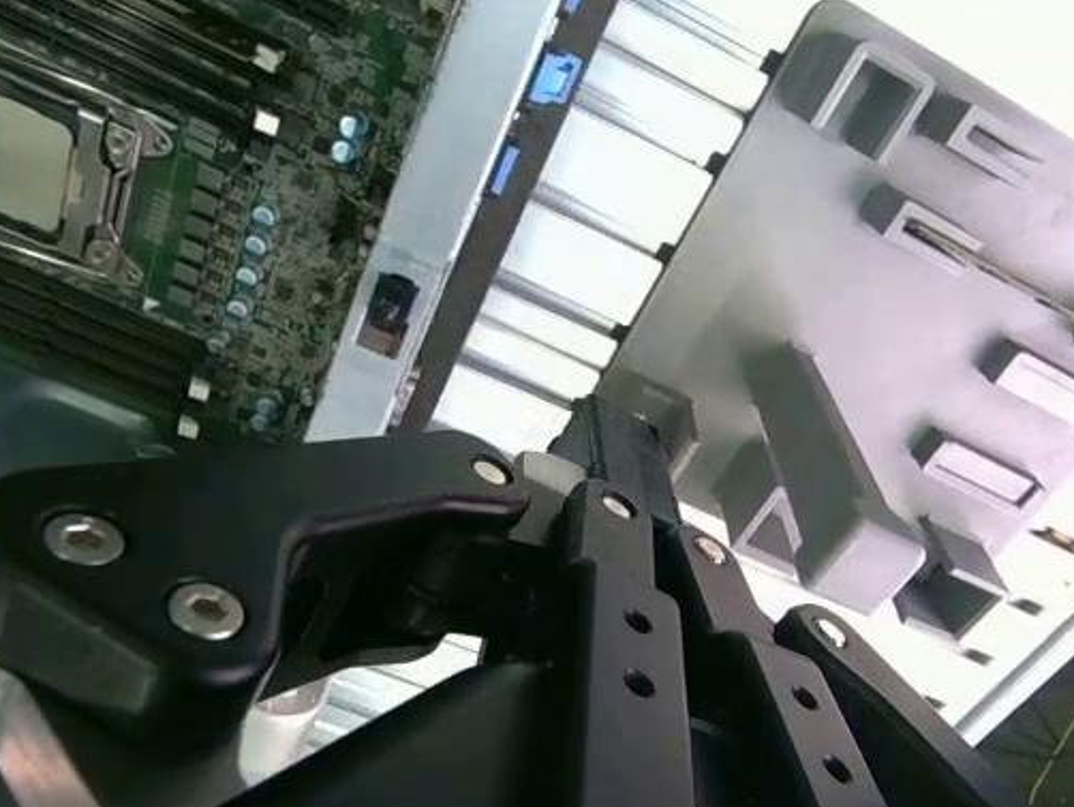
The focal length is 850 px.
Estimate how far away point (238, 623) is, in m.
0.07
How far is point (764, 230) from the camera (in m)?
0.34
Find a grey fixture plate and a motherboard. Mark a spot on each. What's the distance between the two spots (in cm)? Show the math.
Grey fixture plate: pixel (799, 260), depth ≈ 34.5 cm
Motherboard: pixel (133, 185), depth ≈ 32.1 cm
Gap across the image ≈ 26.2 cm
Depth gap = 34.5 − 32.1 = 2.4 cm
Distance = √(gap across the image² + depth gap²) = √(26.2² + 2.4²) = 26.3 cm
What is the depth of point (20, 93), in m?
0.30
